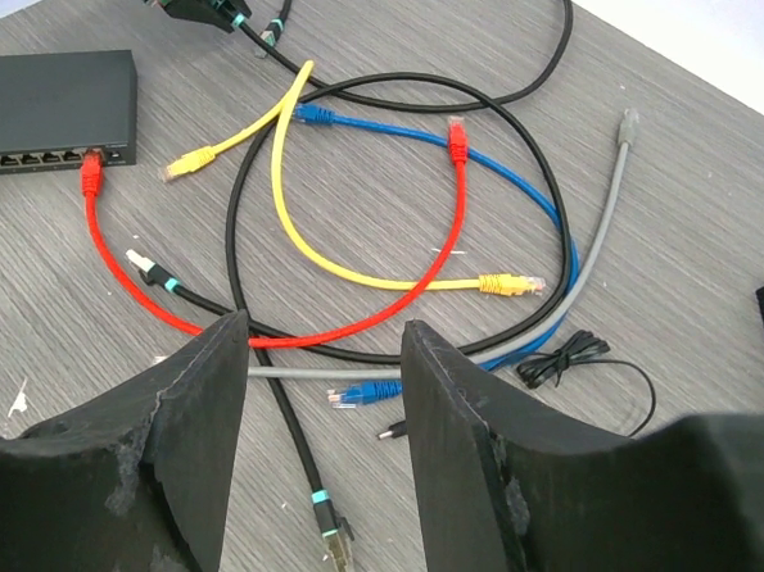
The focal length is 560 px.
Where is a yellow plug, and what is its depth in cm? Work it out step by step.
Location: (501, 284)
Edge pixels: (479, 284), (545, 284)
Span in pixels = 545 − 479 = 66 px
True span ≈ 4.6 cm
Distance from the camera = focal length × true span ÷ span in pixels = 560 × 4.6 ÷ 66 = 39.0 cm
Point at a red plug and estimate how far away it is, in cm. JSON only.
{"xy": [456, 130], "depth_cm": 43.9}
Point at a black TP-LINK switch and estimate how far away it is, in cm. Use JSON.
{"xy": [7, 116], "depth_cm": 40.0}
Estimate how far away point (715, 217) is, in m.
0.433
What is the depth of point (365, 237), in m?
0.401
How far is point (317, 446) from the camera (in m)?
0.326
